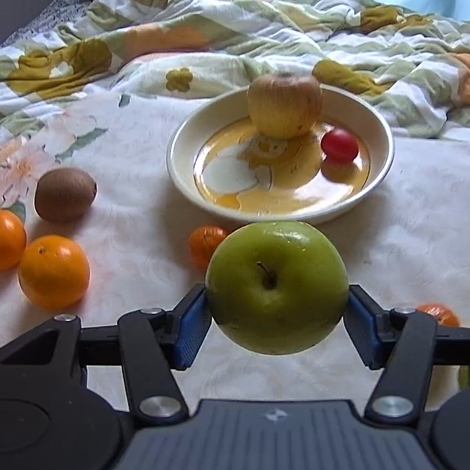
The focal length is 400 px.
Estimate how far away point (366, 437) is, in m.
0.049
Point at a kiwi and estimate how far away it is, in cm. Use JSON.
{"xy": [64, 194], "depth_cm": 31.6}
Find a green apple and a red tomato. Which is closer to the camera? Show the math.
Green apple: pixel (276, 283), depth ≈ 11.5 cm
Red tomato: pixel (338, 144), depth ≈ 34.1 cm
Comparison: 11.5 < 34.1
Answer: green apple
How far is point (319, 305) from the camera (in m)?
0.113
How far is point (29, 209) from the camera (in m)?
0.350
